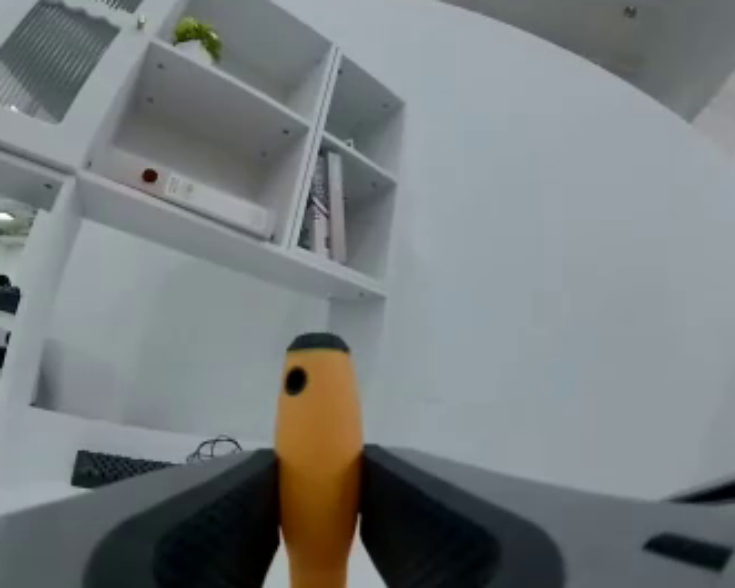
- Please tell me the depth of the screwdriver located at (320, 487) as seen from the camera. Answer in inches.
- 3.9 in.
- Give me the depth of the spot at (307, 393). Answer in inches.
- 4.1 in.
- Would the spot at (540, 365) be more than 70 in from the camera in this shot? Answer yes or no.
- No.
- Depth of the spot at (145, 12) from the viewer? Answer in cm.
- 44.1 cm.
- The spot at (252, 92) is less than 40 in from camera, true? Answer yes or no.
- Yes.
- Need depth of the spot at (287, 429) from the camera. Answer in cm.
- 10.2 cm.
